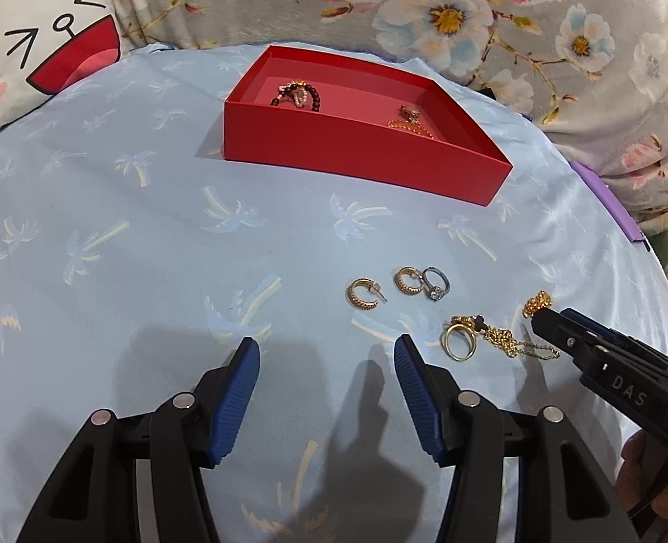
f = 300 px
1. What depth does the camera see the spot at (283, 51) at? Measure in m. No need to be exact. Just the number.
0.32
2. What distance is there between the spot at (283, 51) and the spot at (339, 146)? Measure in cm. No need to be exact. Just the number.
25
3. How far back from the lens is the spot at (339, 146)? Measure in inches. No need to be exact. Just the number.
8
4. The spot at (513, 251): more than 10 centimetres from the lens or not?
Yes
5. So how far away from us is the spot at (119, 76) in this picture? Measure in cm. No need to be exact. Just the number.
28
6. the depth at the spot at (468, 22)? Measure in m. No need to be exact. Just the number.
0.36
